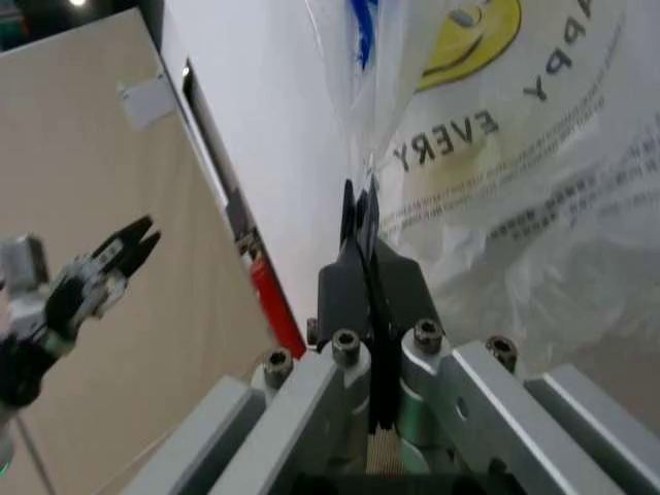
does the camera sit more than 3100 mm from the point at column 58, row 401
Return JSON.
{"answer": false}

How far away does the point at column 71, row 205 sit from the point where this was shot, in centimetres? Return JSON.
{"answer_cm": 188.7}

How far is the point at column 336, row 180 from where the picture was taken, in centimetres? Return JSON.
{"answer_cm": 66.6}

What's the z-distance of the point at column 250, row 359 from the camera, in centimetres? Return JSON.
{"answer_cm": 226.7}

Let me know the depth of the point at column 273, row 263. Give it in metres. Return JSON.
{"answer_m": 1.038}

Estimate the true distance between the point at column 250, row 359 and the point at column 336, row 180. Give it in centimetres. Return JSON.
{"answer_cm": 181.7}

